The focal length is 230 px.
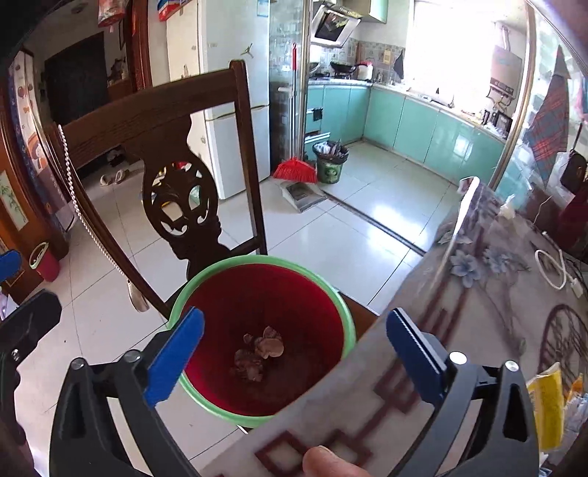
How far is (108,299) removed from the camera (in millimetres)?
954

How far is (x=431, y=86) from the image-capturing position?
180.1cm

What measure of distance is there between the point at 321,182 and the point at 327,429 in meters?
1.754

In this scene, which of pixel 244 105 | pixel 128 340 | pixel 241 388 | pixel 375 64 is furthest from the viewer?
pixel 375 64

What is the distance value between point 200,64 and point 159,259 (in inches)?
45.49

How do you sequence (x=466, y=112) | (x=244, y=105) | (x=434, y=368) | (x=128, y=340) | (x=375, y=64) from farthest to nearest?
(x=375, y=64) > (x=466, y=112) > (x=128, y=340) > (x=244, y=105) > (x=434, y=368)

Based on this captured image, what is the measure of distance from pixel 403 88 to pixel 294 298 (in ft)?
9.729

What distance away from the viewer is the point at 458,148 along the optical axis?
1.720 m

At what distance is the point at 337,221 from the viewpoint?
1.439 m

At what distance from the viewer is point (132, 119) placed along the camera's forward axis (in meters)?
0.264

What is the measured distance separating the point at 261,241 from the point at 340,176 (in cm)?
142.2

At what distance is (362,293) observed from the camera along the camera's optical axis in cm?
108.3

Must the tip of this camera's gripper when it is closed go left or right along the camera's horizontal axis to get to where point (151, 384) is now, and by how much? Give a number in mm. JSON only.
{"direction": "left", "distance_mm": 51}

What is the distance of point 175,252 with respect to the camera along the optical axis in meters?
0.447

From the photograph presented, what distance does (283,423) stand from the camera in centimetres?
14.5

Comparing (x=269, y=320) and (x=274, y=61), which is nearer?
(x=269, y=320)

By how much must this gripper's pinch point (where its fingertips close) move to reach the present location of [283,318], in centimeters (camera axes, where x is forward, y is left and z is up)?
(28.9, 2.4, -10.0)

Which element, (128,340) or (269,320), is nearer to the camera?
(269,320)

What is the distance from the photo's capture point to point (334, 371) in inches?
7.47

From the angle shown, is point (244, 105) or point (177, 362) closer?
point (177, 362)

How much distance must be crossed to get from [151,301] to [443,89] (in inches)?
123.14

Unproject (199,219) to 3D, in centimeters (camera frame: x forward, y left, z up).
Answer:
(47.6, 21.6, 6.4)

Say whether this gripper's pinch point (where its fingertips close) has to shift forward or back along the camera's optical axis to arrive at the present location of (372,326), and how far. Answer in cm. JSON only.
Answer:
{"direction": "forward", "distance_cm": 9.7}

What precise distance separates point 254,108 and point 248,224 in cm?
78.3

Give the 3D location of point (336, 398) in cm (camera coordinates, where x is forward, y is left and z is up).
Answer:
(15.6, -3.4, -12.6)

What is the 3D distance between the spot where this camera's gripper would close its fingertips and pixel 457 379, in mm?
95

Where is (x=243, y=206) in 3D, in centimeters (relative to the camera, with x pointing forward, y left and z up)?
(152.4, 35.9, 28.7)
